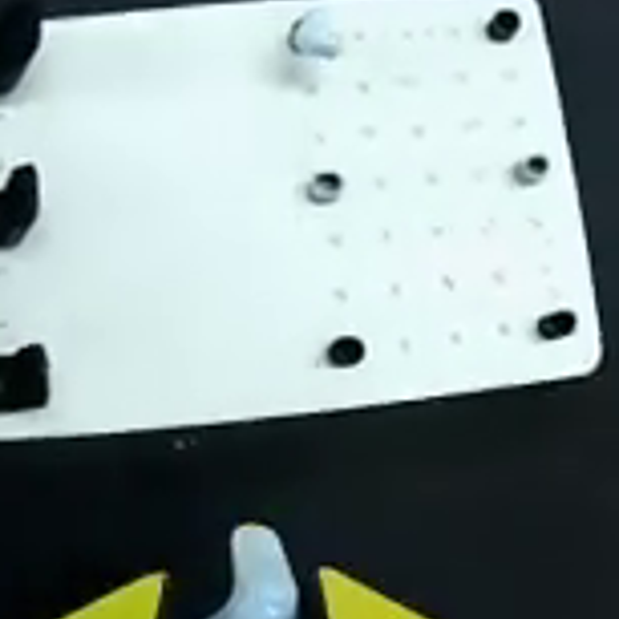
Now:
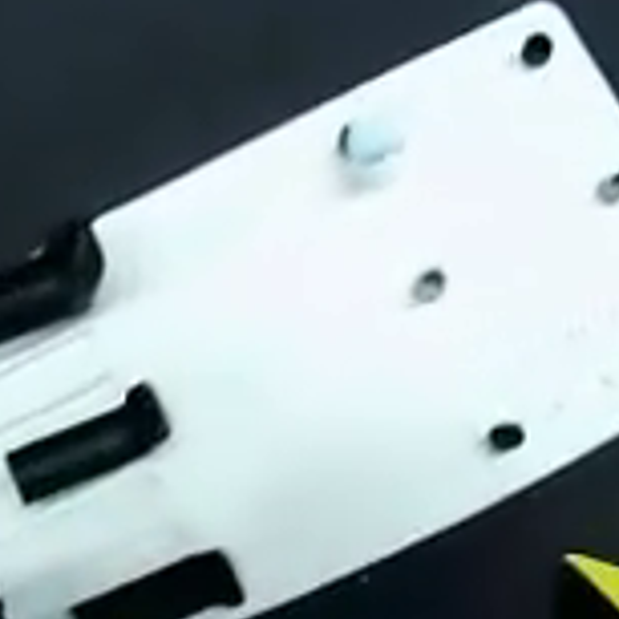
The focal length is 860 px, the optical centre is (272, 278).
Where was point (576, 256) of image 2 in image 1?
[471, 217]
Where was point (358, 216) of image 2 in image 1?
[283, 103]
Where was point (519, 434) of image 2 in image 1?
[359, 355]
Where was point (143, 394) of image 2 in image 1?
[25, 175]
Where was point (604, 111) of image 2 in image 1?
[544, 102]
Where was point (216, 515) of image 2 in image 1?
[49, 324]
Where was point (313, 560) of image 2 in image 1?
[122, 402]
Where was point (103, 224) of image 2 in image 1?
[51, 26]
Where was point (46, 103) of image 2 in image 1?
out of view
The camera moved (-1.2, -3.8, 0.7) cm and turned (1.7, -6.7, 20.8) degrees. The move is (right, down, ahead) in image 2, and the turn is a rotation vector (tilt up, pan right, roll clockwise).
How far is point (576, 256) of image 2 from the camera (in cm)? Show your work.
Match in image 1: (471, 217)
Lens distortion: too large to triangulate
Depth ≈ 30.2 cm
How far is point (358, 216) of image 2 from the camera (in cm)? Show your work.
Match in image 1: (283, 103)
Lens distortion: small
Corrected for the turn = (283, 103) rotated by (-1.7, 6.7, -20.8) degrees = (323, 118)
Shift in y = 118 - 216 = -98 px
Pixels from centre = 118 - 278 = -160 px
Depth = (focal length · move down - pixels from centre · move ahead) / shift = (860 · (-3.8) - (-160) · 0.7) / (-98) = (-3268 - (-112)) / (-98) = -3156 / (-98) = 32.2 cm
